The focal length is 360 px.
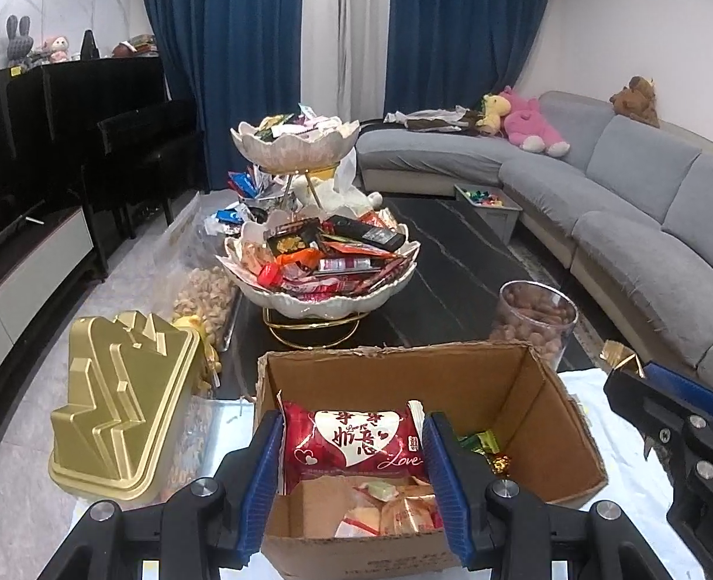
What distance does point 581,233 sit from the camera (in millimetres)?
1106

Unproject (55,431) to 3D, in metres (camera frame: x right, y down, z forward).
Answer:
(-0.241, 0.104, 0.194)

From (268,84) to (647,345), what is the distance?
2480 mm

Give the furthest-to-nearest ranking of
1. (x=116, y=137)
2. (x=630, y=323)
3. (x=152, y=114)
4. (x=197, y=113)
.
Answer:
1. (x=197, y=113)
2. (x=152, y=114)
3. (x=116, y=137)
4. (x=630, y=323)

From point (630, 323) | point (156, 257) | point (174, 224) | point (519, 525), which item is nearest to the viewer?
point (519, 525)

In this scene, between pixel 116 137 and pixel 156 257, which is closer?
pixel 156 257

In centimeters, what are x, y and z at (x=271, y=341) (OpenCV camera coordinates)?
(-12.5, 7.4, 51.2)

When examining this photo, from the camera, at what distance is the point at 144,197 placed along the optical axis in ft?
5.562

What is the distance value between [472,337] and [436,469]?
465 mm

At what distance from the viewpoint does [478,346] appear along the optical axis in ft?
0.943

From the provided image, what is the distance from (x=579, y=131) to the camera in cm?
179.8

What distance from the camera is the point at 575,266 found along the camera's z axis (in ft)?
3.963

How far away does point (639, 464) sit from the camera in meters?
0.315

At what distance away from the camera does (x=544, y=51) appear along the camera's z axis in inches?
82.89

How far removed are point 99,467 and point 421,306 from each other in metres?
0.509

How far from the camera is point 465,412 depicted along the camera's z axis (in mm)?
333

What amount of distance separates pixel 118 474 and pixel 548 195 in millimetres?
1596

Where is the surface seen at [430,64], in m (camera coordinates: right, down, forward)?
(0.524, -1.628, 2.177)

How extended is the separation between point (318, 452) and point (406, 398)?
0.728 ft

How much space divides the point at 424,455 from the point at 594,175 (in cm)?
215.2

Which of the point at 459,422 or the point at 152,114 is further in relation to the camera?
the point at 152,114

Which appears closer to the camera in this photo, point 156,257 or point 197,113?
point 156,257

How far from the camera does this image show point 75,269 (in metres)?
1.198
